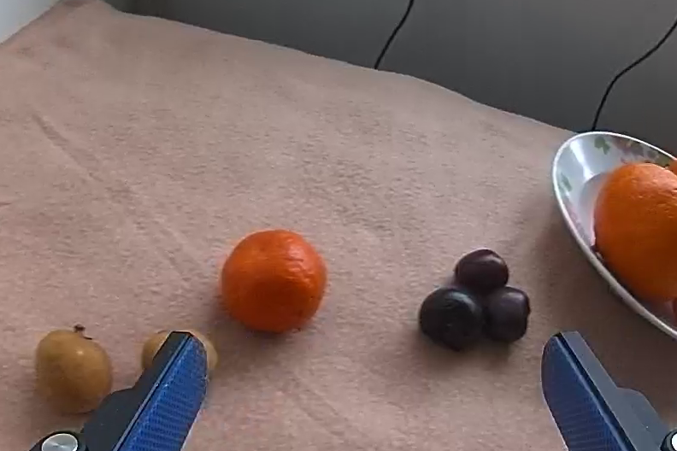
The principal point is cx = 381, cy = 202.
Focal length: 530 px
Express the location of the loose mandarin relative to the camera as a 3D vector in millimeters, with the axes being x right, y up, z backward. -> (-36, -29, -185)
